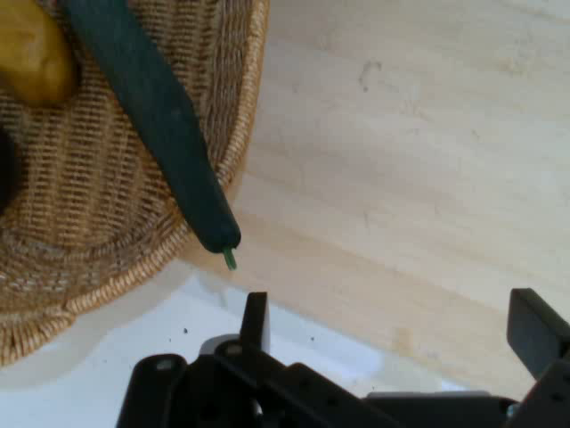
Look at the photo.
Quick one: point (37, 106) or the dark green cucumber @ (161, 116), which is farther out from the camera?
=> Point (37, 106).
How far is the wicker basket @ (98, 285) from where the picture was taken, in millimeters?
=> 297 mm.
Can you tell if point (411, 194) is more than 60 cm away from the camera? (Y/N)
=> N.
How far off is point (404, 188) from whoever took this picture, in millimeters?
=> 348 mm.
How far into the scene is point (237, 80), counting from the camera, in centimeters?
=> 30.7 cm.
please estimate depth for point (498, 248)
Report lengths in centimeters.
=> 33.3 cm.
